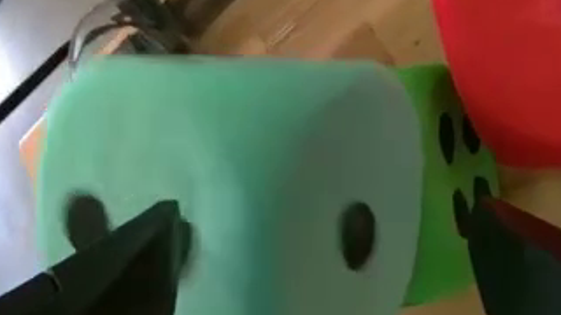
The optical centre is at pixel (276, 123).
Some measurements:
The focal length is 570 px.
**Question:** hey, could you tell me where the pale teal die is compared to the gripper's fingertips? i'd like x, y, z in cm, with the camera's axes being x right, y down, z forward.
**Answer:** (-1.8, -0.3, 0.2)

